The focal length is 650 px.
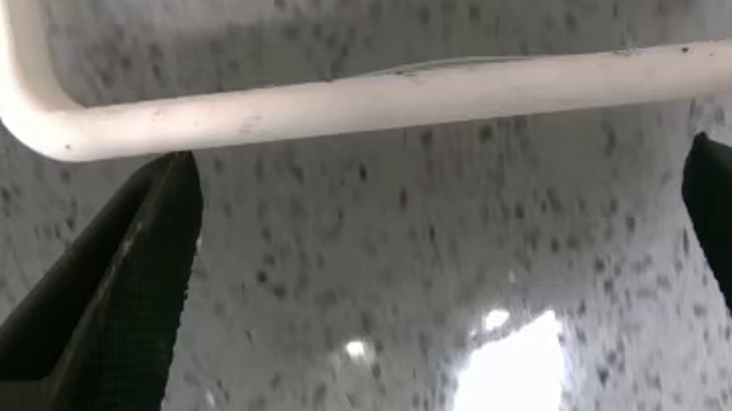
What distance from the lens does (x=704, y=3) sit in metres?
0.144

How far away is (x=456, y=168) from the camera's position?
0.152 metres

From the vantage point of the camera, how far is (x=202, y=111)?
0.112 metres

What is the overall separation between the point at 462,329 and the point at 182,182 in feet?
0.265

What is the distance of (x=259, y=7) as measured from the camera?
0.149 meters

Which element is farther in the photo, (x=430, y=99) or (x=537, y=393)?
(x=537, y=393)

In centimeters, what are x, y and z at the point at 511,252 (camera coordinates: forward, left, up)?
(15.5, -3.5, -1.1)

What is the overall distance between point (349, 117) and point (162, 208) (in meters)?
0.033

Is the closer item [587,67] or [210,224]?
[587,67]

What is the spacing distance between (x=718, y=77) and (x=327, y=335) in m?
0.102

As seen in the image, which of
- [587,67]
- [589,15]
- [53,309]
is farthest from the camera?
[589,15]

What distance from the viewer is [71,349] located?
0.075 meters

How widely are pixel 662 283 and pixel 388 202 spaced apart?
69 millimetres

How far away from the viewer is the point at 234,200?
15.6cm

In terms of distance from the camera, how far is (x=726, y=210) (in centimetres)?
10.2

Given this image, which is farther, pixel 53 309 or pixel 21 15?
pixel 21 15

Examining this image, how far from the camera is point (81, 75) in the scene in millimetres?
153

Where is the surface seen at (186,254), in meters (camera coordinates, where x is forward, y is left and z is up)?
(0.112, 0.030, -0.008)

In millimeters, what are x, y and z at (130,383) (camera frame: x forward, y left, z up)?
(87, 31, -23)

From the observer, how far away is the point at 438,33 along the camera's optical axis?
0.485 ft

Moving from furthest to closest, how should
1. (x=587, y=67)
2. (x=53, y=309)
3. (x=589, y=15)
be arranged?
1. (x=589, y=15)
2. (x=587, y=67)
3. (x=53, y=309)

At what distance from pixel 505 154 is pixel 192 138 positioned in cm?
7.3
